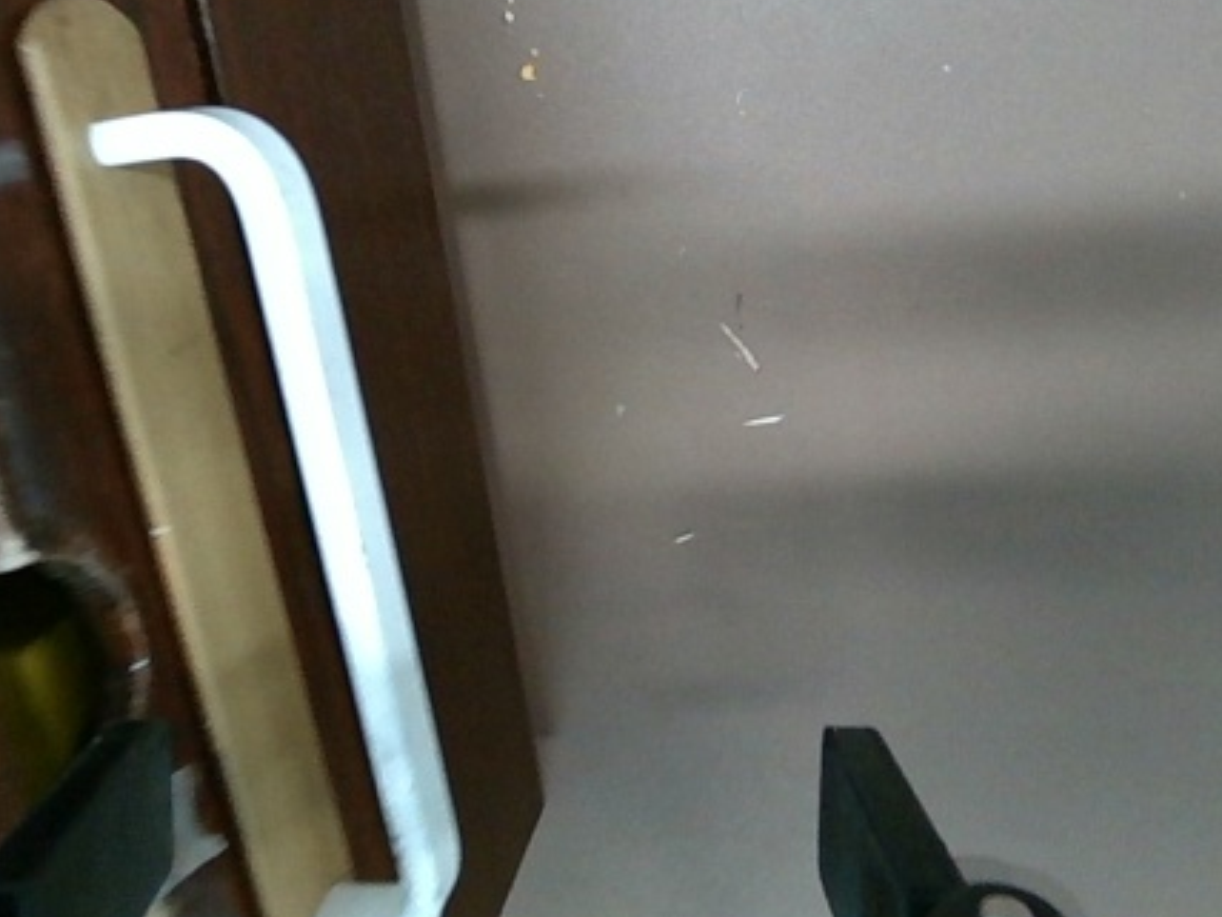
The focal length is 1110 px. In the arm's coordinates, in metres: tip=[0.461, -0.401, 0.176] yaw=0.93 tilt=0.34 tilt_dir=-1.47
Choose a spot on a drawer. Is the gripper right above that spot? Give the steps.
Drawer: pixel (264, 7)
Where the gripper would land: (684, 355)
Gap right in the picture ≈ -0.080 m
Gap up in the picture ≈ 0.104 m
Picture right, in the arm's axes = (cos(yaw), sin(yaw)) = (cos(0.93), sin(0.93)) = (0.598, 0.802)
Picture up, in the arm's axes = (-sin(yaw), cos(yaw)) = (-0.802, 0.598)
Move = gap right × picture right + gap up × picture up = -0.080 × (0.598, 0.802) + 0.104 × (-0.802, 0.598) = (-0.131, -0.002) m
Goal = tip + move = (0.461, -0.401) + (-0.131, -0.002) = (0.330, -0.403) m
Length of the move = √((-0.131)² + (-0.002)²) = 0.131 m
Lined up (within 0.02 m)? 0.131 ≥ 0.02, so no
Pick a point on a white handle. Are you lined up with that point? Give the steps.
White handle: pixel (332, 489)
Where the gripper would land: (684, 355)
Gap right in the picture ≈ -0.037 m
Gap up in the picture ≈ 0.027 m, after correcting for the viewing angle (in raw pixels, the point is below the landing spot)
Picture right, in the arm's axes = (cos(yaw), sin(yaw)) = (cos(0.93), sin(0.93)) = (0.598, 0.802)
Picture up, in the arm's axes = (-sin(yaw), cos(yaw)) = (-0.802, 0.598)
Move = gap right × picture right + gap up × picture up = -0.037 × (0.598, 0.802) + 0.027 × (-0.802, 0.598) = (-0.044, -0.014) m
Goal = tip + move = (0.461, -0.401) + (-0.044, -0.014) = (0.417, -0.415) m
Length of the move = √((-0.044)² + (-0.014)²) = 0.046 m
Lined up (within 0.02 m)? 0.046 ≥ 0.02, so no
